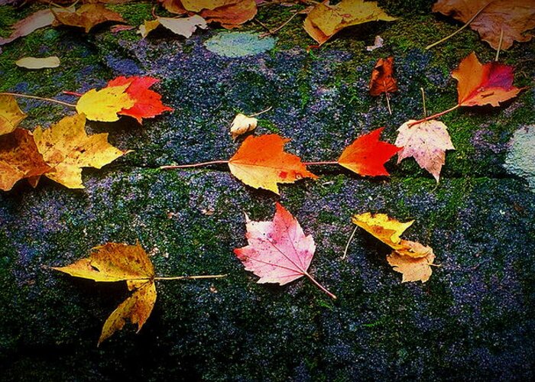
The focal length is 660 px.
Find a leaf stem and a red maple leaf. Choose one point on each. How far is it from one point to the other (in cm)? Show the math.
Leaf stem: pixel (193, 276), depth ≈ 53.8 cm
Red maple leaf: pixel (278, 250), depth ≈ 54.2 cm
Gap across the image ≈ 7.2 cm
Depth gap = 54.2 - 53.8 = 0.4 cm
Straight-line distance = sqrt(gap across the image^2 + depth gap^2) = sqrt(7.2^2 + 0.4^2) = 7.2 cm
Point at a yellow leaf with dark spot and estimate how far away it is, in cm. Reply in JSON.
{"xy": [73, 150], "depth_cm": 57.6}
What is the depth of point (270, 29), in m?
0.738
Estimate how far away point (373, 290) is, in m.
0.532
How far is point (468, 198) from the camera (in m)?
0.562
